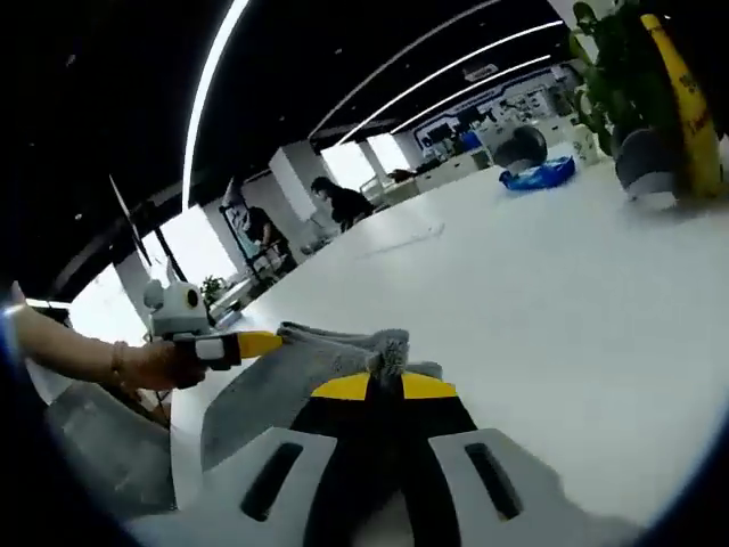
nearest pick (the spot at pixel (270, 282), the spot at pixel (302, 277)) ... the spot at pixel (302, 277)
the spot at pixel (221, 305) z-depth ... 183.1 cm
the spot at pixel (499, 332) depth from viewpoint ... 15.9 cm
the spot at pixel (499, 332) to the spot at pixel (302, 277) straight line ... 67.6 cm
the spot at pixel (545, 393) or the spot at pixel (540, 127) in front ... the spot at pixel (545, 393)
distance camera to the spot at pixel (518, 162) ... 37.8 cm
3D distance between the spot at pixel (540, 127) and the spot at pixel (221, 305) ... 351.3 cm
